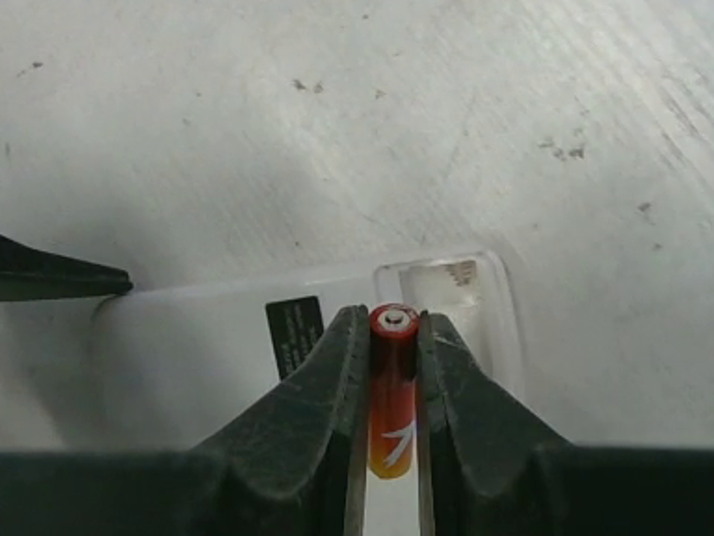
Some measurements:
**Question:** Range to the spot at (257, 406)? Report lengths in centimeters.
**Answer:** 9.6 cm

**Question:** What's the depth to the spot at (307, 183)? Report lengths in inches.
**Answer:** 8.9 in

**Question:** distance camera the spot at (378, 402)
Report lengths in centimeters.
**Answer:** 15.3 cm

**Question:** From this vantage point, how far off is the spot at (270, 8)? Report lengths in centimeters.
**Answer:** 22.3 cm

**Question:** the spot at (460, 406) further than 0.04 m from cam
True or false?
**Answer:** True

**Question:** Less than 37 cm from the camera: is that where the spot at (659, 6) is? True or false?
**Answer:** True

